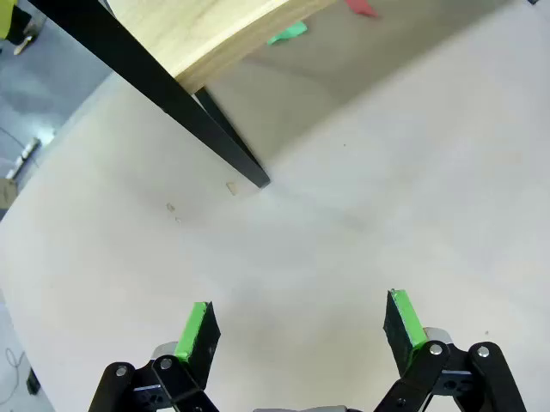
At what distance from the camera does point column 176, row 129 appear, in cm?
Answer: roughly 27.6 cm
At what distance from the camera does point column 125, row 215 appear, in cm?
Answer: roughly 27.6 cm
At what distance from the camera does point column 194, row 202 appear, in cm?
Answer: roughly 26.4 cm
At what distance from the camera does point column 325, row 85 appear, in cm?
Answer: roughly 25.6 cm
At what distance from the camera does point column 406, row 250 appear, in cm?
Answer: roughly 22.8 cm
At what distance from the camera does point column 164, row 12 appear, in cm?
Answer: roughly 10.2 cm
